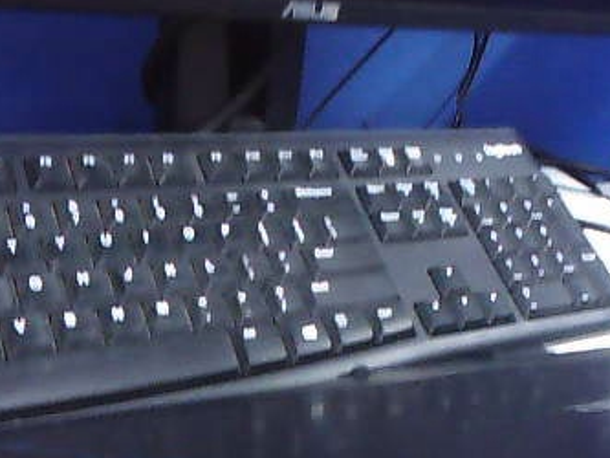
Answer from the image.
Between pixel <374, 90> and pixel <380, 213>, what's the distance?
a. 21.0 centimetres
b. 42.6 centimetres
c. 60.7 centimetres
d. 30.0 centimetres
Answer: a
Which one's further back, pixel <250, 96> or pixel <374, 90>?
a. pixel <250, 96>
b. pixel <374, 90>
Answer: b
From the camera's point of view, is pixel <380, 213> more than 100 centimetres away?
a. No
b. Yes
Answer: a
